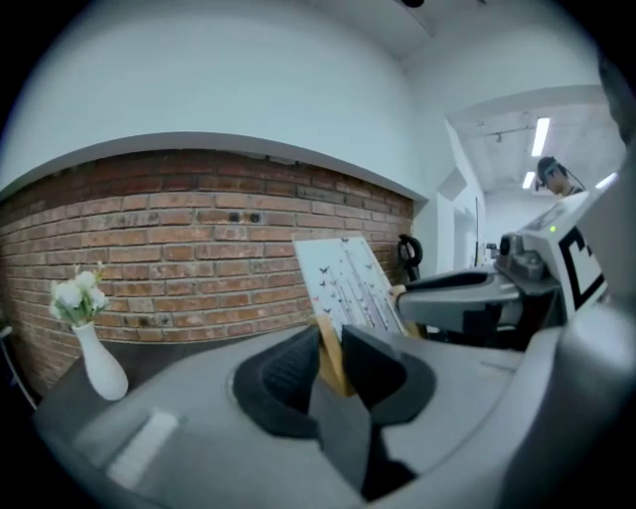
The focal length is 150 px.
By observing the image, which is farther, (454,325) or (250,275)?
(250,275)

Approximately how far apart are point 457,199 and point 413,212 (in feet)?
2.66

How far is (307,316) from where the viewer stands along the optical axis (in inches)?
23.74

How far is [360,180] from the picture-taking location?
0.71 meters

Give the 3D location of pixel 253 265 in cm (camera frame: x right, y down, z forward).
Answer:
(-24.4, 5.1, 49.4)

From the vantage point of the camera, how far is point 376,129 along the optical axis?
22.92 inches

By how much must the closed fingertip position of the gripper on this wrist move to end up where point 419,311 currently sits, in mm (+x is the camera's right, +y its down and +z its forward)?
(74, -2, 1)

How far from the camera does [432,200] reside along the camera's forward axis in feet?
2.80

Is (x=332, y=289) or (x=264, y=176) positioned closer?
(x=332, y=289)

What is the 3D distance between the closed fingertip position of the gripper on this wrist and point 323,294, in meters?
0.02

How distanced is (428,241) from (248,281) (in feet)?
3.50

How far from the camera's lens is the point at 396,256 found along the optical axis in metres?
0.89

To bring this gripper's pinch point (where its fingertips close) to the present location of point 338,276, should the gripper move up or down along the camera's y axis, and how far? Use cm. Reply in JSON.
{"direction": "up", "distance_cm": 3.0}

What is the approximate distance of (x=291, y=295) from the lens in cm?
56.7

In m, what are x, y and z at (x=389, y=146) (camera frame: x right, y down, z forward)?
(0.327, -0.527, 0.633)

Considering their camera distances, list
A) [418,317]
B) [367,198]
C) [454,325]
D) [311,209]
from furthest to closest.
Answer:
[367,198] → [311,209] → [418,317] → [454,325]

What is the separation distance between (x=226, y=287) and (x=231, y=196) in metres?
0.31

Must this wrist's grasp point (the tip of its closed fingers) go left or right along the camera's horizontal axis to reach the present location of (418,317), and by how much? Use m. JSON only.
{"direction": "right", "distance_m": 0.075}

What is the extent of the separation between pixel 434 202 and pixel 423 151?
0.37 meters

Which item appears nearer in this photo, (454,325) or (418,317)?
(454,325)

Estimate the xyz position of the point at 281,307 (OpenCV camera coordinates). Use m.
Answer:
(-0.163, 0.218, 0.548)

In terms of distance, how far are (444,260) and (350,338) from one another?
117.7cm

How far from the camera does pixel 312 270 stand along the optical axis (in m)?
0.13

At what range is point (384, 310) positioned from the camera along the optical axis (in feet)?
0.44

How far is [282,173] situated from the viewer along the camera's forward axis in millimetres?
519

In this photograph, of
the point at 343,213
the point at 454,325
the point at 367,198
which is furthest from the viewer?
the point at 367,198

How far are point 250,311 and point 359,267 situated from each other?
494mm
